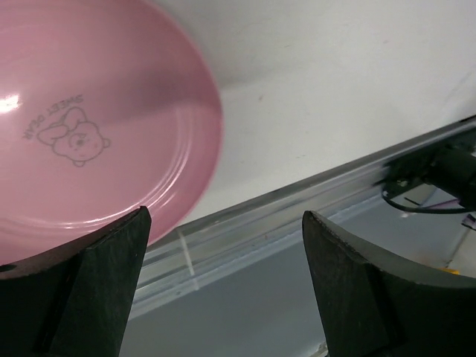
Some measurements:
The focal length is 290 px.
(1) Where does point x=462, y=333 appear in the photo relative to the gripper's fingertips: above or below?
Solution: below
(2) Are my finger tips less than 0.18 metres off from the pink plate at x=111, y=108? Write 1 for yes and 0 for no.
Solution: 1
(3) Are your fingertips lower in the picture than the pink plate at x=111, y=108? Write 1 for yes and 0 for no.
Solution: 1
